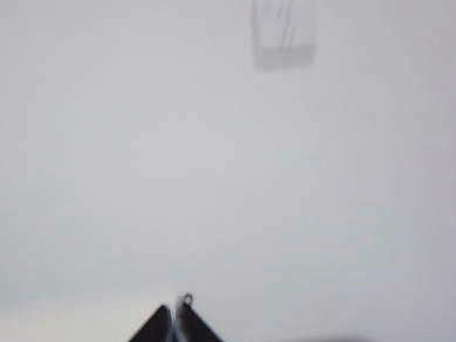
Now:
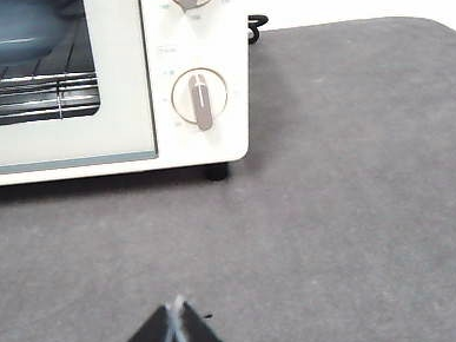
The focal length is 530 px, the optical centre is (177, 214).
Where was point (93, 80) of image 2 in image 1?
out of view
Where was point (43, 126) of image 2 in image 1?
out of view
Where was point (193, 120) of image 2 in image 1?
out of view
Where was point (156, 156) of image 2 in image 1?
out of view
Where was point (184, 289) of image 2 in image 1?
out of view
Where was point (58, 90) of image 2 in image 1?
out of view
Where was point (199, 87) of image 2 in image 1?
out of view
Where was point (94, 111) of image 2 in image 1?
out of view
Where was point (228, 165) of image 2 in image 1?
out of view
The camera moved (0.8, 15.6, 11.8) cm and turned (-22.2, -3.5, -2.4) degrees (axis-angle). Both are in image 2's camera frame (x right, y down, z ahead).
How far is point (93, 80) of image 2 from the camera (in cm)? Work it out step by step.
In image 1: out of view, so can't triangulate
Estimated depth ≈ 34.0 cm
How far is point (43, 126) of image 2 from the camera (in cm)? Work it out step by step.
In image 1: out of view, so can't triangulate
Estimated depth ≈ 35.5 cm
